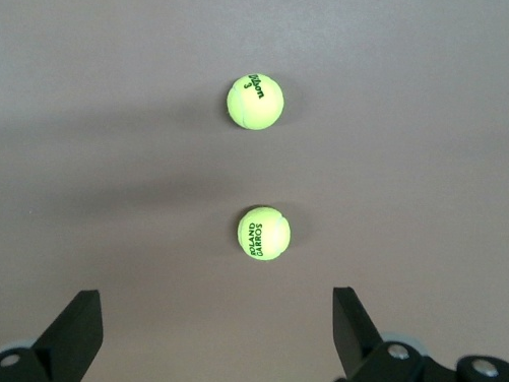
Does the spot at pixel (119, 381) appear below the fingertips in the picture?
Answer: Yes
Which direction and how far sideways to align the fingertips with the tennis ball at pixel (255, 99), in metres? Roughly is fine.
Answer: 0.03m right
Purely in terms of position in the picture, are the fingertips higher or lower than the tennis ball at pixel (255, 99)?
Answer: Lower
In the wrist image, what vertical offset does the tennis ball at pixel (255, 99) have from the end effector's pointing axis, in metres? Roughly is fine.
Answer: 0.09m up
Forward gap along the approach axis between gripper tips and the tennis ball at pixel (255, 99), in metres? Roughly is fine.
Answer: About 0.30m
